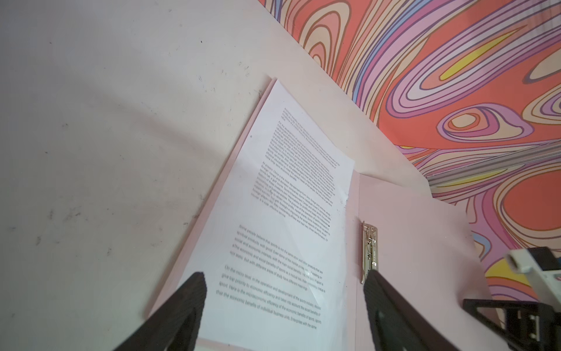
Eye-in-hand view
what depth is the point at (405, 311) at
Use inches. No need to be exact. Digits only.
3
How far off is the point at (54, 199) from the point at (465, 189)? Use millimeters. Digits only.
1058
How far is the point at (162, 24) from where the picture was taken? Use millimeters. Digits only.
223
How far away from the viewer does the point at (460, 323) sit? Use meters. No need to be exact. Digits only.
0.31
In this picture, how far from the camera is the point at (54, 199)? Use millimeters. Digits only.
130
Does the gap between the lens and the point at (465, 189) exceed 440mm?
yep
